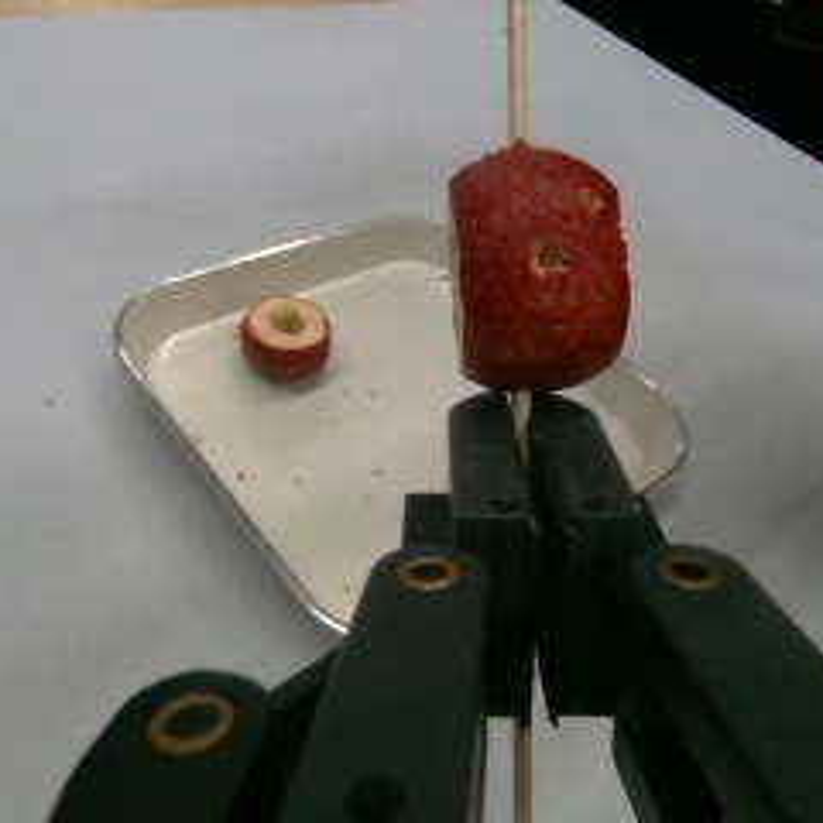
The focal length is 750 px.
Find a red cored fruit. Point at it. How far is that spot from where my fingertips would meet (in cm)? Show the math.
Where the fingertips would meet: pixel (502, 461), depth ≈ 11.4 cm
Red cored fruit: pixel (543, 282), depth ≈ 8.8 cm
Forward = object depth − fingertip depth = 8.8 − 11.4 = -2.6 cm
Right of the fingertips ≈ 0.3 cm
Down from the fingertips ≈ -2.3 cm
Straight-line distance = √(forward² + right² + down²) = √((-2.6)² + 0.3² + (-2.3)²) = 3.5 cm
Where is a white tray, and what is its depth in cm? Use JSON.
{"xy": [313, 450], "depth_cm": 23.2}
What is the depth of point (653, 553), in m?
0.072
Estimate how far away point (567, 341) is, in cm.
8.9
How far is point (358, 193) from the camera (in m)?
0.343
